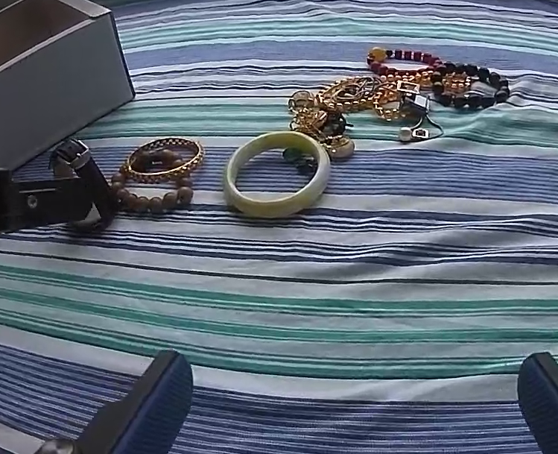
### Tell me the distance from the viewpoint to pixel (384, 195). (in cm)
29.8

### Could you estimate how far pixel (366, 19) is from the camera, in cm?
50.8

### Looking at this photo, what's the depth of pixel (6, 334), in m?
0.263

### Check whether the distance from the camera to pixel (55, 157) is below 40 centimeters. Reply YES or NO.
YES.

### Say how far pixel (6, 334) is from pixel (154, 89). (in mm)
285

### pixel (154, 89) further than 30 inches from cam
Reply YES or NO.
NO.

